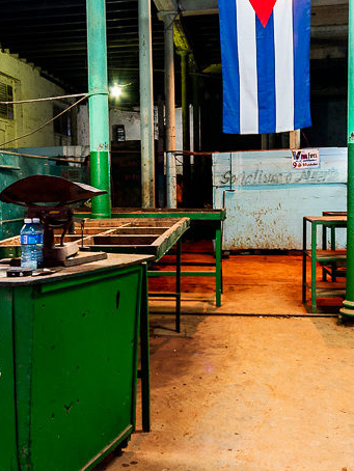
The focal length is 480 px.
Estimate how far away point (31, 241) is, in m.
2.395
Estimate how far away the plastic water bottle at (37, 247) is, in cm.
248.6
